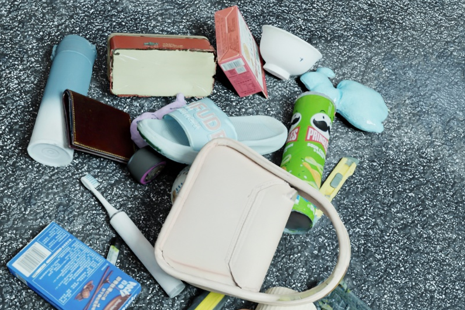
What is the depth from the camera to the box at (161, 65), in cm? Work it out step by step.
Edges: (107, 64), (216, 66)
True size across the view ≈ 17.5 cm
Apparent size = √((216 - 107)² + (66 - 64)²) = 109 px
Focal length ≈ 540 px
Depth = focal length · true size / apparent size = 540 · 17.5 / 109 = 86.7 cm
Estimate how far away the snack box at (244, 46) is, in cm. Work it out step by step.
Edges: (226, 8), (247, 95)
True size across the view ≈ 15.5 cm
Apparent size = √((247 - 226)² + (95 - 8)²) = 89 px
Depth = focal length · true size / apparent size = 540 · 15.5 / 89 = 94.0 cm
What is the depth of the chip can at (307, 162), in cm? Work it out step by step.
Edges: (315, 91), (290, 233)
True size across the view ≈ 23.0 cm
Apparent size = √((315 - 290)² + (233 - 91)²) = 144 px
Depth = focal length · true size / apparent size = 540 · 23.0 / 144 = 86.2 cm
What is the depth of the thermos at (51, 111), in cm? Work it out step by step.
Edges: (77, 35), (47, 165)
True size across the view ≈ 20.5 cm
Apparent size = √((77 - 47)² + (165 - 35)²) = 133 px
Depth = focal length · true size / apparent size = 540 · 20.5 / 133 = 83.2 cm
